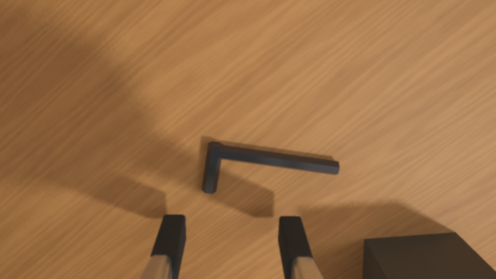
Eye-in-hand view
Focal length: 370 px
If we only count the gripper's forward direction, how far is the hex key from the fingertips?
7 mm.
gripper to the hex key: go left or go right?
(a) right
(b) left
(a)
Along the tool's pointing axis, how far past the tip is the spot at pixel (474, 13)?
(a) 26 mm
(b) 16 mm
(c) 41 mm
(b)
Looking down the gripper's axis, how far ahead of the tips is the spot at pixel (399, 128)?
15 mm.
whats the distance to the spot at pixel (90, 138) from the gripper fingers
(a) 42 mm
(b) 74 mm
(c) 130 mm
(b)
which direction should the robot hand go, and how much, to face the spot at pixel (474, 13) straight on
(a) right 98 mm / down 91 mm
(b) left 98 mm / down 91 mm
(c) right 98 mm / up 91 mm
(d) left 98 mm / up 91 mm
(c)
Vertically, in the tool's frame, how far is it from the tool tip's line to the hex key?
(a) up 30 mm
(b) down 30 mm
(a)
